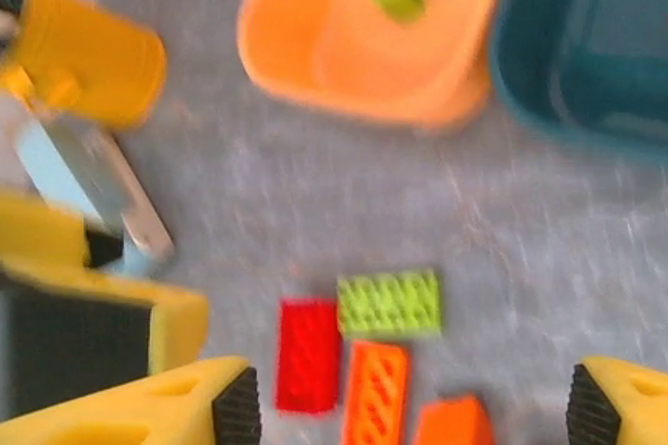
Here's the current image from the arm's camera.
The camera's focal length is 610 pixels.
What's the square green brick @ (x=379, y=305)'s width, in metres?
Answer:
Around 0.035 m
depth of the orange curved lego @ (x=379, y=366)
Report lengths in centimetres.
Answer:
Around 33.6 cm
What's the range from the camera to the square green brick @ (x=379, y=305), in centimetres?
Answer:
Around 34.6 cm
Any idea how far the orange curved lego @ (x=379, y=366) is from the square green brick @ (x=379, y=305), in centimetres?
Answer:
Around 3.4 cm
